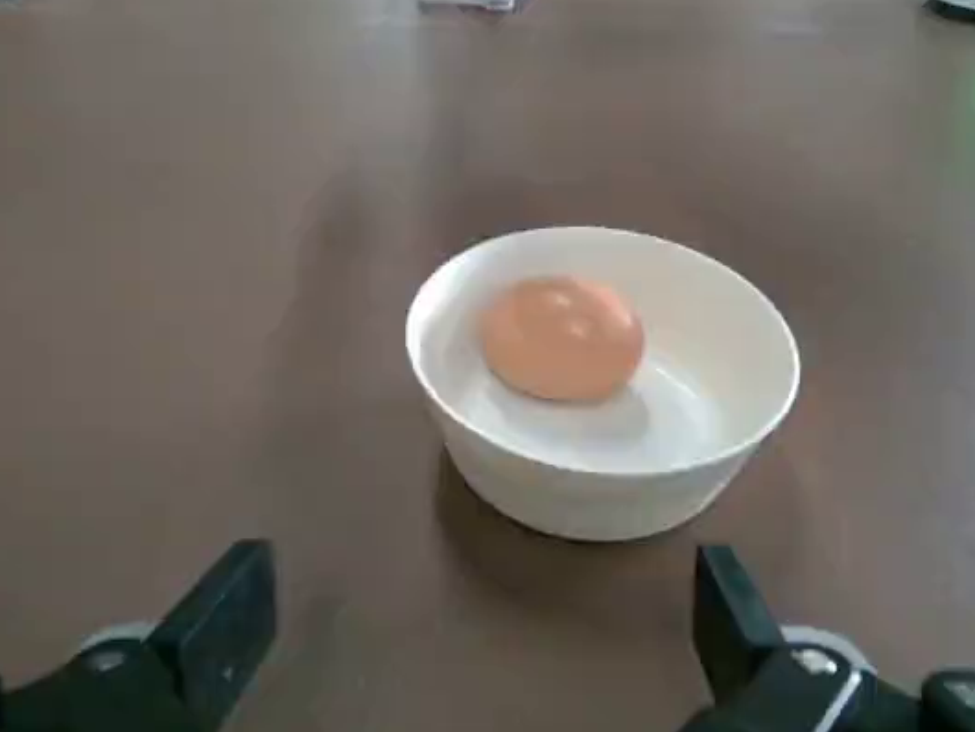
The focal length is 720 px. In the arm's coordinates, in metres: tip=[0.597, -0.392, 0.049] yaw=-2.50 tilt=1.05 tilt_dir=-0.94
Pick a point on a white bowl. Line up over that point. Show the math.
White bowl: at (701, 397)
Spot straight below the gripper: (491, 663)
Gap right in the image ≈ 0.070 m
Gap up in the image ≈ 0.095 m
Image right, in the arm's axes = (cos(yaw), sin(yaw)) = (cos(-2.50), sin(-2.50)) = (-0.801, -0.598)
Image up, in the arm's axes = (-sin(yaw), cos(yaw)) = (0.598, -0.801)
Move = gap right × image right + gap up × image up = 0.070 × (-0.801, -0.598) + 0.095 × (0.598, -0.801) = (0.001, -0.118) m
Goal = tip + move = (0.597, -0.392) + (0.001, -0.118) = (0.598, -0.510) m
Distance to move = √(0.001² + (-0.118)²) = 0.118 m
Lined up already (within 0.02 m)? 0.118 ≥ 0.02, so no
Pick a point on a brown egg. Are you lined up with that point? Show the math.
Brown egg: at (563, 338)
Spot straight below the gripper: (491, 663)
Gap right in the image ≈ 0.019 m
Gap up in the image ≈ 0.092 m
Image right, in the arm's axes = (cos(yaw), sin(yaw)) = (cos(-2.50), sin(-2.50)) = (-0.801, -0.598)
Image up, in the arm's axes = (-sin(yaw), cos(yaw)) = (0.598, -0.801)
Move = gap right × image right + gap up × image up = 0.019 × (-0.801, -0.598) + 0.092 × (0.598, -0.801) = (0.040, -0.085) m
Goal = tip + move = (0.597, -0.392) + (0.040, -0.085) = (0.637, -0.477) m
Distance to move = √(0.040² + (-0.085)²) = 0.094 m
Lined up (within 0.02 m)? 0.094 ≥ 0.02, so no
